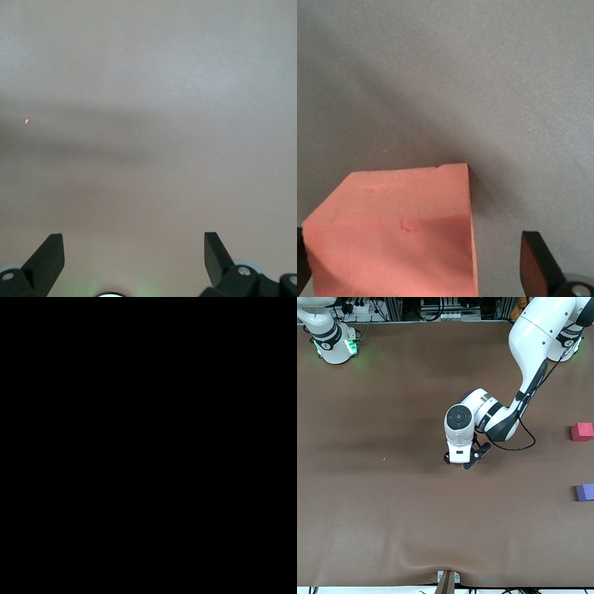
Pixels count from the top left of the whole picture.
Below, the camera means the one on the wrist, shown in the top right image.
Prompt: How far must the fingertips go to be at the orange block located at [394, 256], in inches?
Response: 1.5

